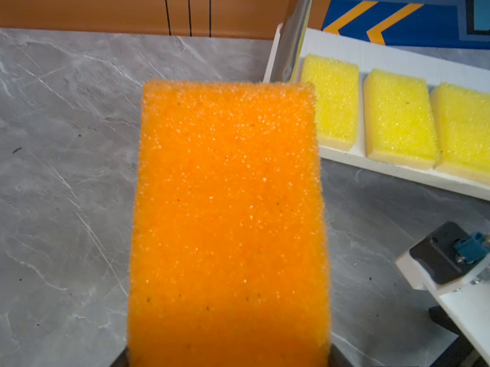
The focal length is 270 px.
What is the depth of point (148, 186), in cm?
9.6
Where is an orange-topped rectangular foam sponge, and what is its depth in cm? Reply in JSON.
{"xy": [228, 314], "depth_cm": 8.8}
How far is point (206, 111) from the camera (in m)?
0.104
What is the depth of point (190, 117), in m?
0.103
